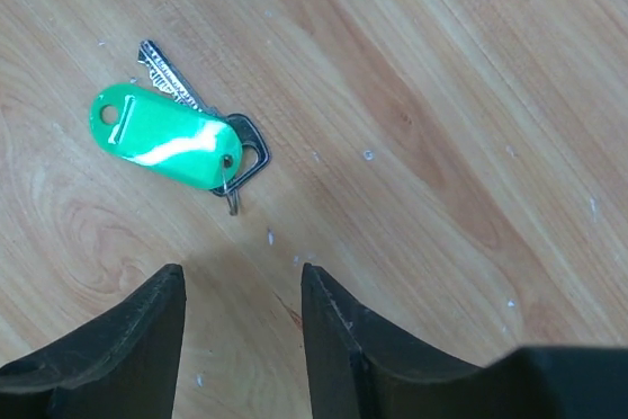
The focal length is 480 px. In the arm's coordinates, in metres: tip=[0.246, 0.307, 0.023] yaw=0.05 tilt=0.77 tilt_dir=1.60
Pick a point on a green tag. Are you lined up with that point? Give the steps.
Green tag: at (160, 134)
Spot straight below the gripper: (225, 274)
Gap right in the image: about -0.019 m
Gap up in the image: about 0.044 m
Image right, in the arm's axes = (cos(yaw), sin(yaw)) = (cos(0.05), sin(0.05)) = (0.999, 0.050)
Image up, in the arm's axes = (-sin(yaw), cos(yaw)) = (-0.050, 0.999)
Move = gap right * image right + gap up * image up = -0.019 * (0.999, 0.050) + 0.044 * (-0.050, 0.999) = (-0.021, 0.043) m
New position = tip + move = (0.246, 0.307) + (-0.021, 0.043) = (0.225, 0.350) m
Distance to move = sqrt((-0.021)^2 + 0.043^2) = 0.048 m
Lined up (within 0.02 m)? 0.048 >= 0.02, so no
